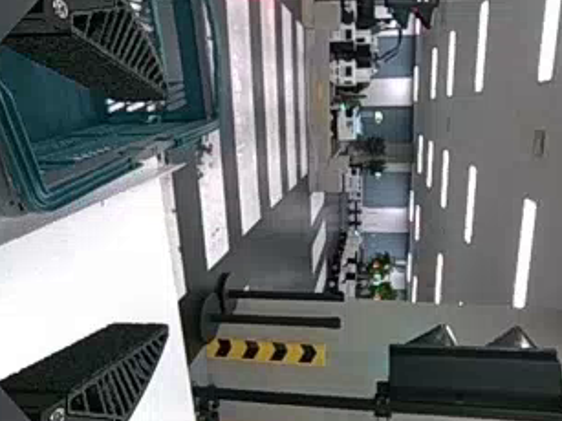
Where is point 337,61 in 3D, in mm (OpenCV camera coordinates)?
(1252, -3259, 8586)

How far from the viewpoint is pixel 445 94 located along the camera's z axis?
8.44 m

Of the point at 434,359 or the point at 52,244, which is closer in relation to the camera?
the point at 52,244

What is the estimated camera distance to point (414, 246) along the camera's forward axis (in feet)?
38.68

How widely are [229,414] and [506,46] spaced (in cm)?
501.4

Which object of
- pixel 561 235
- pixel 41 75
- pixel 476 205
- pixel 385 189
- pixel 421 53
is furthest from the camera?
pixel 385 189

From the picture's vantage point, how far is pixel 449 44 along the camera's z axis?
7.94m

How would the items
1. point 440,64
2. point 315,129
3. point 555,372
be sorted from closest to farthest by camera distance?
1. point 555,372
2. point 315,129
3. point 440,64

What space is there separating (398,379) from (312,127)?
5.60 meters

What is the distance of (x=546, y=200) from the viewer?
3.47 meters

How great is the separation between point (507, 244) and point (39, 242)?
4.98 m

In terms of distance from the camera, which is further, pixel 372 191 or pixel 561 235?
pixel 372 191

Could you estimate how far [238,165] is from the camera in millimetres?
3287

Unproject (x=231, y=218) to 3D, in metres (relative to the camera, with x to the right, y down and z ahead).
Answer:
(-0.372, 0.064, 3.118)

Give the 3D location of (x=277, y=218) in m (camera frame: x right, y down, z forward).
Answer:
(-0.029, 0.095, 4.583)

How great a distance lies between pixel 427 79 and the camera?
10516mm

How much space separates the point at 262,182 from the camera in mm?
3975

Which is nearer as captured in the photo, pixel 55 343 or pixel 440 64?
pixel 55 343

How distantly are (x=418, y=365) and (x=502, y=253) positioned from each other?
11.888ft

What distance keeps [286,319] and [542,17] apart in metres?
3.77

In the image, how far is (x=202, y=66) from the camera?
18.11 inches

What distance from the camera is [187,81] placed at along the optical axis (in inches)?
18.52

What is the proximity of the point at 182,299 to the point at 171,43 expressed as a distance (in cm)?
207.0
